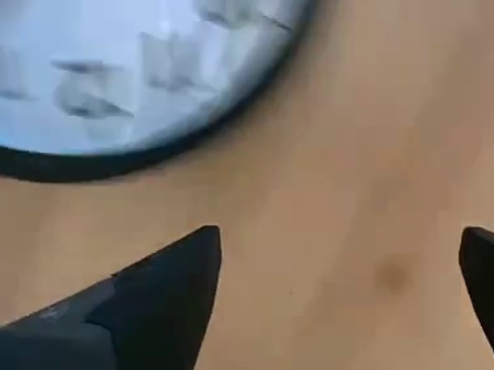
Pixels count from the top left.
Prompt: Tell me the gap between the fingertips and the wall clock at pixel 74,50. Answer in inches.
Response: 5.5 in.

